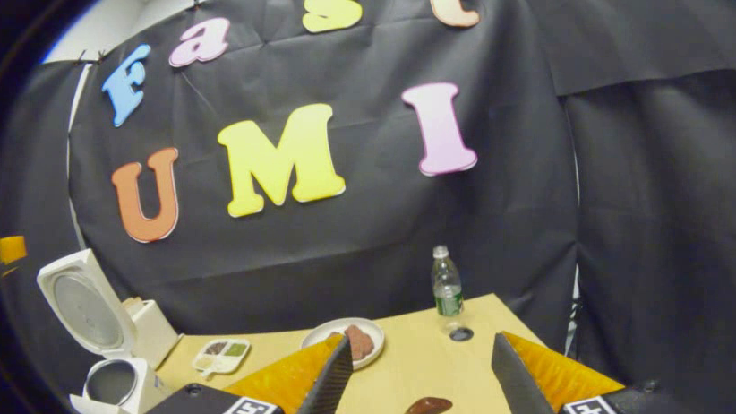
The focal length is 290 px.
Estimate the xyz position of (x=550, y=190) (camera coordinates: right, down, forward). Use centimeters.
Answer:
(58.6, -7.2, 80.5)

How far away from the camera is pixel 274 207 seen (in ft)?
2.666

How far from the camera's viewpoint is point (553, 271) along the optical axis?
32.82 inches

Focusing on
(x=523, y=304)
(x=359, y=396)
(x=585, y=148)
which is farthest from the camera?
(x=523, y=304)

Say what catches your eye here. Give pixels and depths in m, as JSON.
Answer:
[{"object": "plate", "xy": [376, 340], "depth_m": 0.581}, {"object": "bottle", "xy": [447, 290], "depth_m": 0.549}]

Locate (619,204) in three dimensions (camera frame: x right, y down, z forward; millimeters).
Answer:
(728, -25, 612)

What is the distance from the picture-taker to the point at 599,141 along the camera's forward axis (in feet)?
2.150

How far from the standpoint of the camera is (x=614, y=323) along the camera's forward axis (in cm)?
61.4

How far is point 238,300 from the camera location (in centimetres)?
79.3

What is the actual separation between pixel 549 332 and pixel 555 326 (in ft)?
0.125

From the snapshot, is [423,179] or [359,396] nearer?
[359,396]

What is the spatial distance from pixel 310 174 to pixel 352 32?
561mm

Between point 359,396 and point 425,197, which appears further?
point 425,197

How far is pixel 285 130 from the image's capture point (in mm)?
811

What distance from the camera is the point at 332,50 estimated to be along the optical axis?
0.804m

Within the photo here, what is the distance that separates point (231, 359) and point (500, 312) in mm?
685

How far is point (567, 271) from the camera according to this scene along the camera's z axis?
32.58 inches

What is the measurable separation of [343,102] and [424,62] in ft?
0.993
